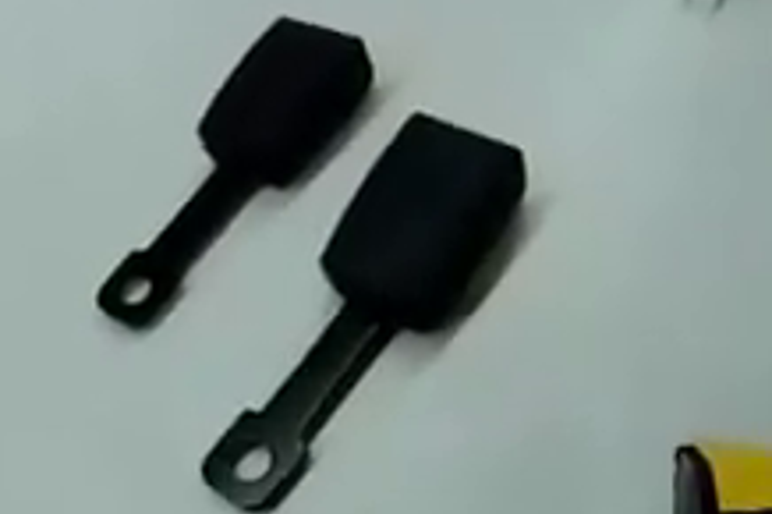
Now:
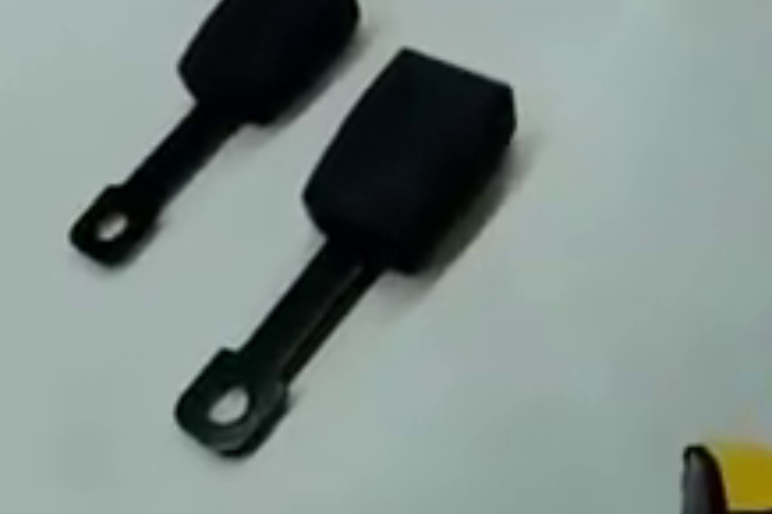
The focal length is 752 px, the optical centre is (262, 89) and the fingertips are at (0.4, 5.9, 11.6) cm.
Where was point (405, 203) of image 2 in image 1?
[420, 266]
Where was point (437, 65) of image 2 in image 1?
[448, 130]
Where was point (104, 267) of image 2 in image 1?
[130, 330]
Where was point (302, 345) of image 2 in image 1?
[322, 405]
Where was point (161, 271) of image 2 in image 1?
[185, 334]
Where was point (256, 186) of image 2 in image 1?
[276, 249]
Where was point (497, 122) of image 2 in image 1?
[507, 182]
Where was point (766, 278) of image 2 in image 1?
[771, 323]
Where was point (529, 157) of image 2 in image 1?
[539, 216]
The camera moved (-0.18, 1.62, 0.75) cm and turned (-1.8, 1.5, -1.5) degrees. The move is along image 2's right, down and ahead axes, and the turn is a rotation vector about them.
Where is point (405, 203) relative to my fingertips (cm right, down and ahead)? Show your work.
In image 1: (420, 266)
Lens distortion: too large to triangulate
Estimated depth ≈ 23.6 cm
Right of the camera = (x − centre x) × depth / focal length = (405 − 262) × 23.6 / 752 = 4.5 cm
Down from the camera = (y − centre y) × depth / focal length = (203 − 89) × 23.6 / 752 = 3.6 cm
Offset = (right, down, depth) − fingertips = (4.5, 3.6, 23.6) − (0.4, 5.9, 11.6) = (4.1, -2.3, 12.0) cm
If I closed now, would that point be between the fingertips? no
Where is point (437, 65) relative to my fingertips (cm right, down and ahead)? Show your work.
In image 1: (448, 130)
Lens distortion: small
Without the rotation = (448, 130) rotated by (1.8, -1.5, 1.5) degrees = (426, 111)
Disparity in y = 111 − 65 = 46 px
Pixels from centre = 111 − 89 = 22 px
Depth = (focal length × move down − pixels from centre × move ahead) / disparity = (752 × 1.62 − 22 × 0.75) / 46 = (1218.24 − 16.5) / 46 = 1201.74 / 46 = 26.1 cm
Right of the camera = (x − centre x) × depth / focal length = (437 − 262) × 26.1 / 752 = 6.1 cm
Down from the camera = (y − centre y) × depth / focal length = (65 − 89) × 26.1 / 752 = -0.8 cm
Offset = (right, down, depth) − fingertips = (6.1, -0.8, 26.1) − (0.4, 5.9, 11.6) = (5.7, -6.7, 14.5) cm
If I closed now, would that point be between the fingertips? no
